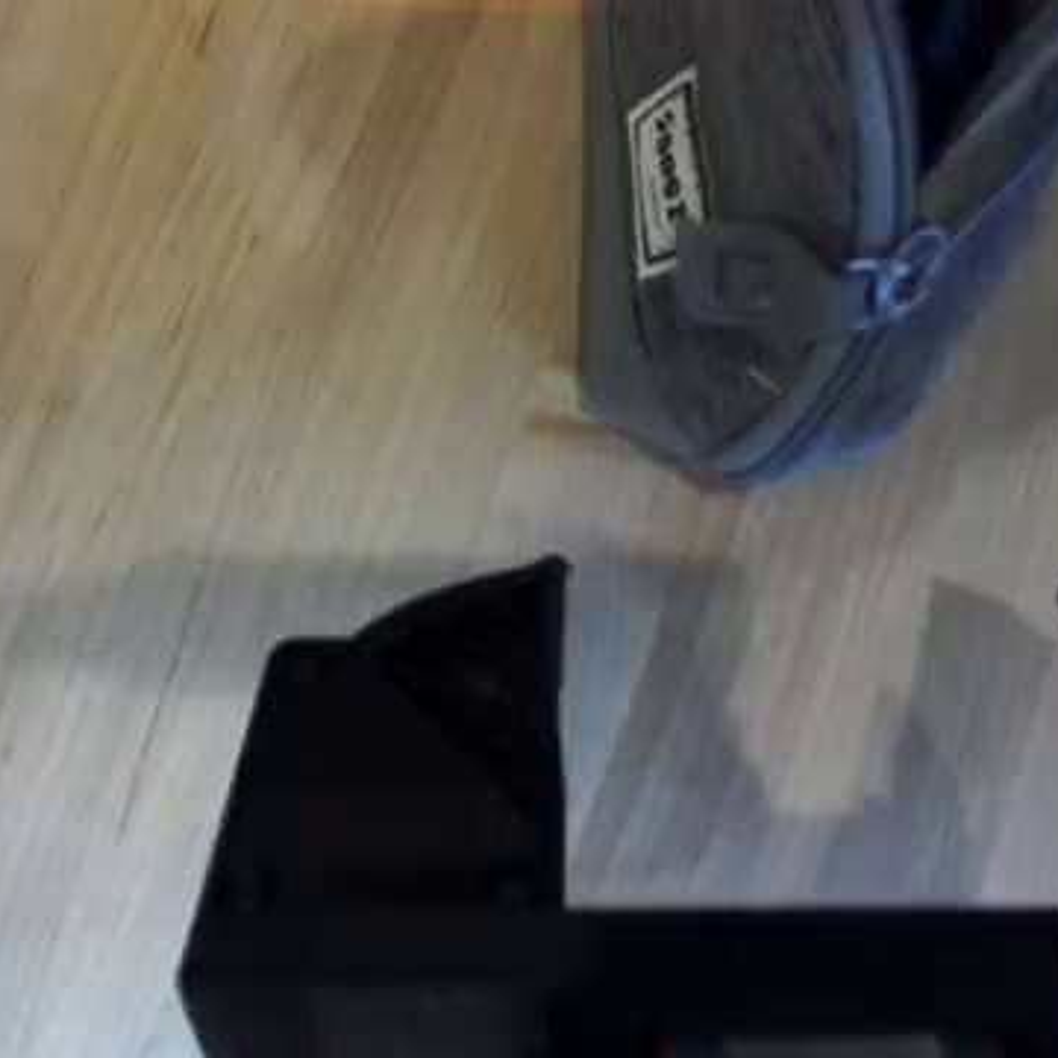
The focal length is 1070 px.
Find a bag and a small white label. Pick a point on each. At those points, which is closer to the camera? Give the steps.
Bag: pixel (827, 133), depth ≈ 17.3 cm
Small white label: pixel (662, 119), depth ≈ 21.2 cm
Comparison: 17.3 < 21.2
Closer to the camera: bag
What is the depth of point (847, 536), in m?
0.253
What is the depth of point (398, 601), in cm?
23.8
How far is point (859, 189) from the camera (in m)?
0.169
